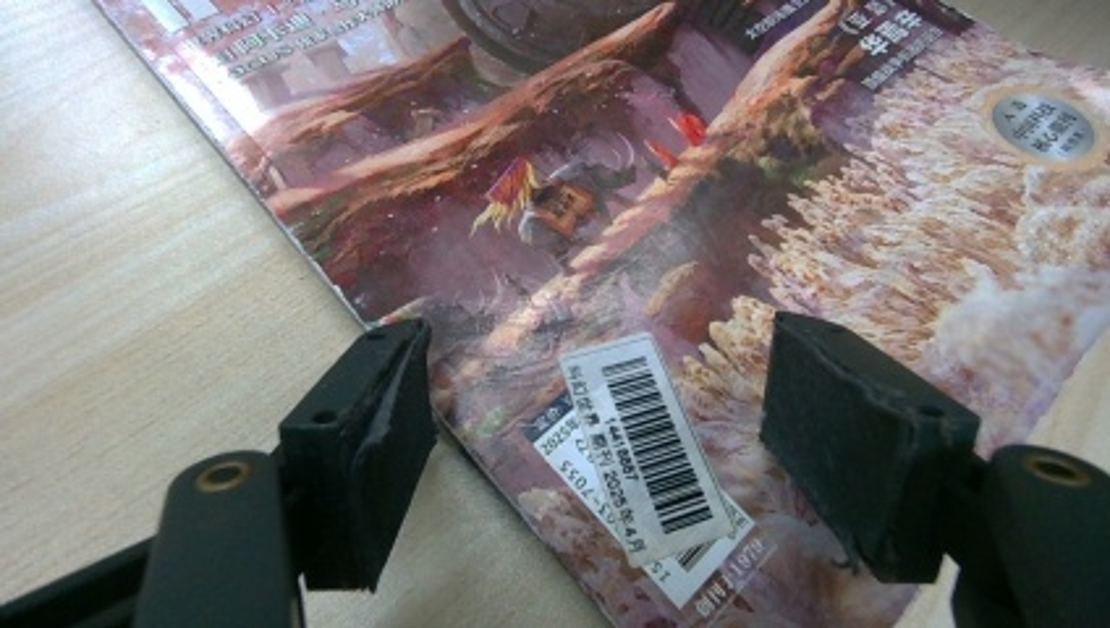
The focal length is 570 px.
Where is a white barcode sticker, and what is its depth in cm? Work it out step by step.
Pixel: (661, 490)
Endpoints: (612, 344), (681, 550)
Span in pixels = √((681 − 612)² + (550 − 344)²) = 217 px
True span ≈ 4.0 cm
Distance = focal length × true span / span in pixels = 570 × 4.0 / 217 = 10.5 cm
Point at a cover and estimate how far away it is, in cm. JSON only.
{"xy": [569, 176], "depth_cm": 13.5}
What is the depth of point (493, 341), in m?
0.12
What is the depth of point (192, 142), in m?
0.14
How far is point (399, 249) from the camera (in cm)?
12.3
